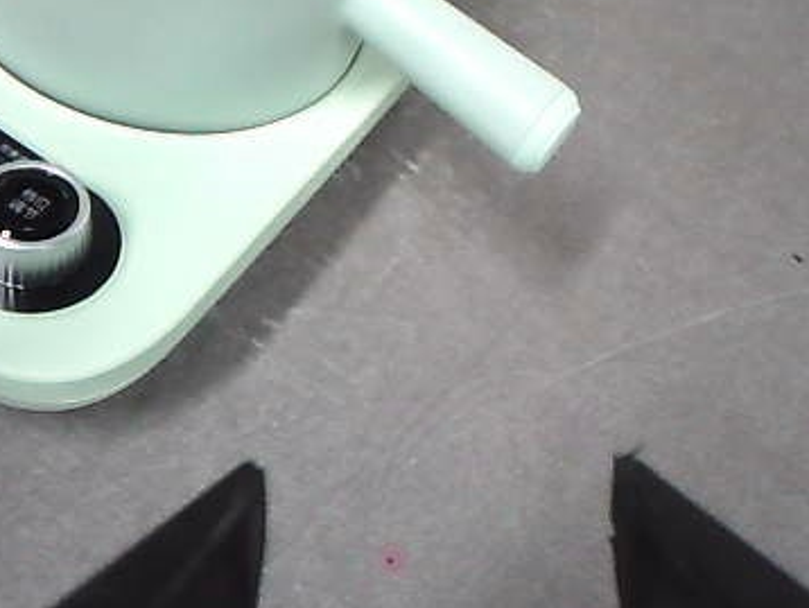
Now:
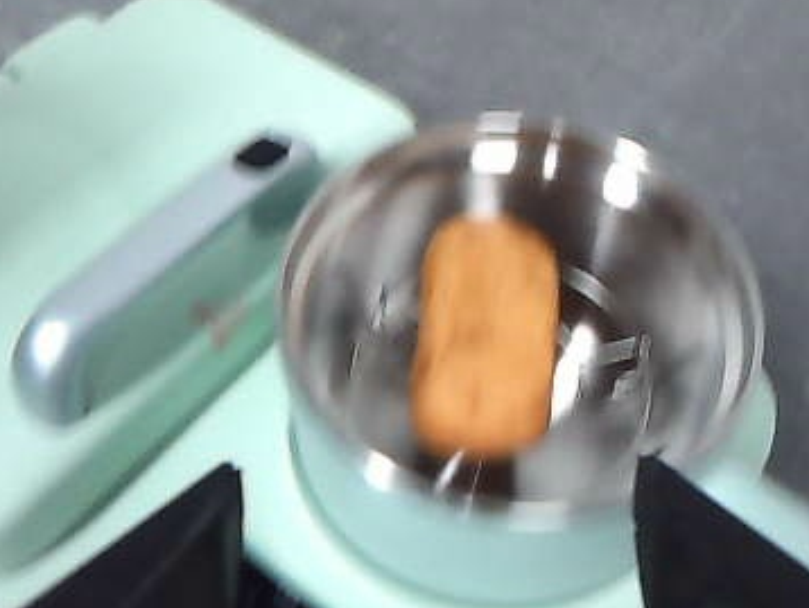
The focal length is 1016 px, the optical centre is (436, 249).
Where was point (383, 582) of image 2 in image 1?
[38, 92]
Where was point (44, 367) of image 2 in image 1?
out of view
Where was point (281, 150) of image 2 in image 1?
out of view
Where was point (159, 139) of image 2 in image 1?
out of view
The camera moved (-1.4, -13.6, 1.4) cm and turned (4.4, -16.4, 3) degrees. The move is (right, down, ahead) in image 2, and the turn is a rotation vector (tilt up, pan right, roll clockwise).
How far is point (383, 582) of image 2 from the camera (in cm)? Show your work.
Match in image 1: (38, 92)
Lens distortion: small
Without the rotation = (38, 92) rotated by (-4.4, 16.4, -3) degrees = (344, 191)
Parallax in y = 191 - 582 = -391 px
Pixels from centre = 191 - 249 = -58 px
Depth = (focal length * move down - pixels from centre * move ahead) / parallax = (1016 * (-13.6) - (-58) * 1.4) / (-391) = (-13817.6 - (-81.2)) / (-391) = -13736.4 / (-391) = 35.1 cm
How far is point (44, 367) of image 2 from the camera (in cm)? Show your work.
Match in image 1: out of view, so can't triangulate
Estimated depth: about 32.9 cm
